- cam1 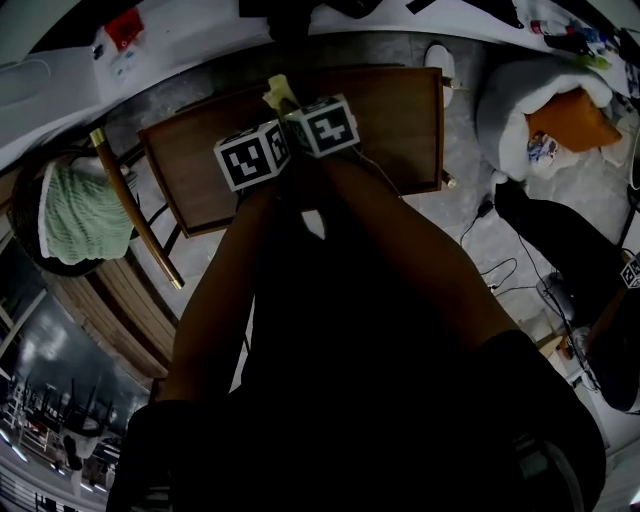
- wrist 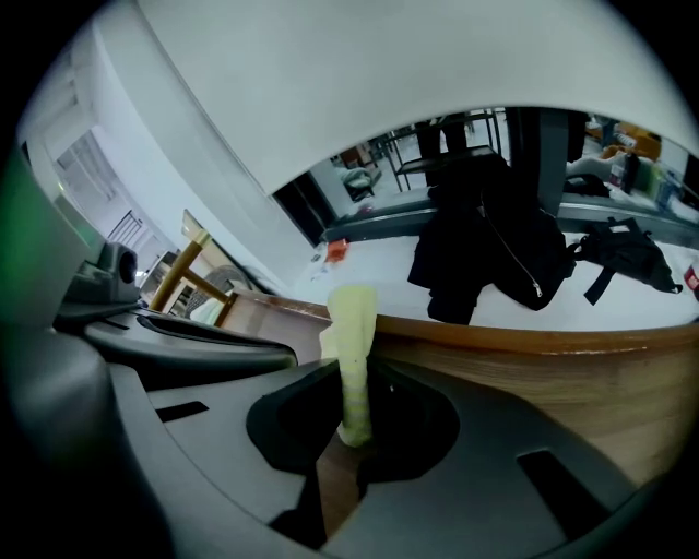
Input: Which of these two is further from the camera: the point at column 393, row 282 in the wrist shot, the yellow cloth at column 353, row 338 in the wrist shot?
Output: the point at column 393, row 282 in the wrist shot
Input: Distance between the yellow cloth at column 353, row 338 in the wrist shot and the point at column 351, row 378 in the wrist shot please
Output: around 25 mm
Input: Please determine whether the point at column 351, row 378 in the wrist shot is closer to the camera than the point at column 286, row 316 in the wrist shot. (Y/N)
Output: Y
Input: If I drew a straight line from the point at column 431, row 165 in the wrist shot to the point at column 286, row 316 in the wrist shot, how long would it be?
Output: around 1181 mm
